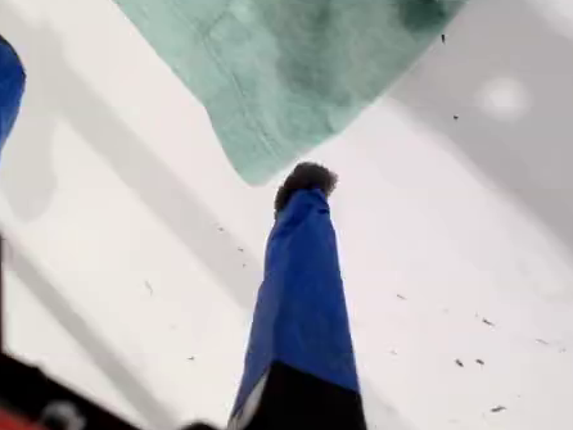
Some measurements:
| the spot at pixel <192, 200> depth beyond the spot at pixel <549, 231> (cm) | 10.2 |
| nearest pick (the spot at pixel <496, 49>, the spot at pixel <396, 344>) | spot at pixel <496, 49> |
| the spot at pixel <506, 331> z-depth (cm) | 23.8 |
